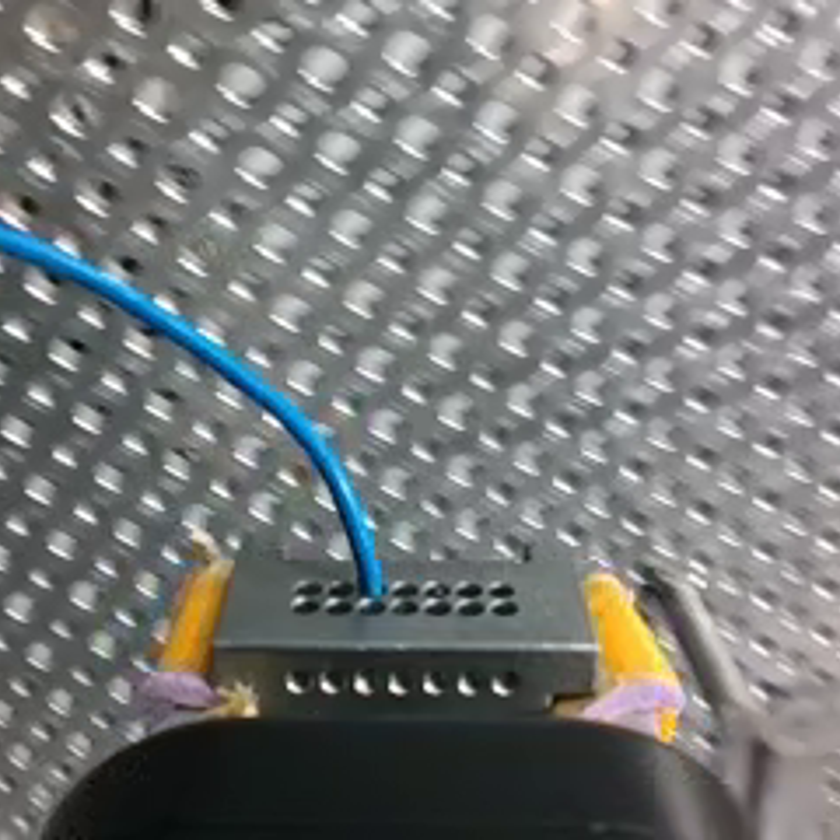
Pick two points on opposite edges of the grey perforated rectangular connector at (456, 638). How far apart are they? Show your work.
Physical span ≈ 4.0 cm
Opposite edges: (218, 636), (593, 640)
Span in pixels = √((593 - 218)² + (640 - 636)²) = 375 px
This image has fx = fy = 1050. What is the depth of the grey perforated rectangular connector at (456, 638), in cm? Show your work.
Distance = focal length × physical span / span in pixels = 1050 × 4.0 / 375 = 11.2 cm
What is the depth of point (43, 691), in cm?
34.1
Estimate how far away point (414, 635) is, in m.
0.11
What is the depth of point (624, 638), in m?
0.12
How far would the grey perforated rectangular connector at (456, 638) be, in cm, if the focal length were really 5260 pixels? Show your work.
Distance = focal length × physical span / span in pixels = 5260 × 4.0 / 375 = 56.1 cm
